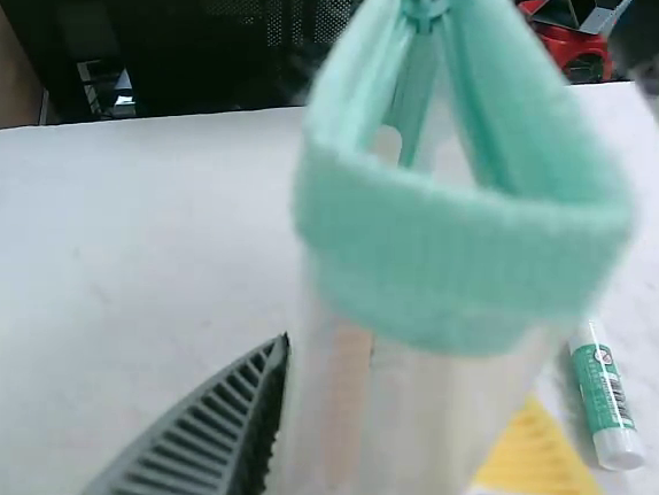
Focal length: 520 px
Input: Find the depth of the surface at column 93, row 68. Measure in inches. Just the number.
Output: 55.2
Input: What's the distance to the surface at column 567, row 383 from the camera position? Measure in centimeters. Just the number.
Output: 27.7
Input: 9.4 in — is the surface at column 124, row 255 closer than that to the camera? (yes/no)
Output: no
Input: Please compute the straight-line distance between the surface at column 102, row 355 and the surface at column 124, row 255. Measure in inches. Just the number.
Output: 3.0
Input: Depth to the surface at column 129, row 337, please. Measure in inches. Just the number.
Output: 11.4
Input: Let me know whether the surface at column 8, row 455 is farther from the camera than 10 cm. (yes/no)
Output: yes
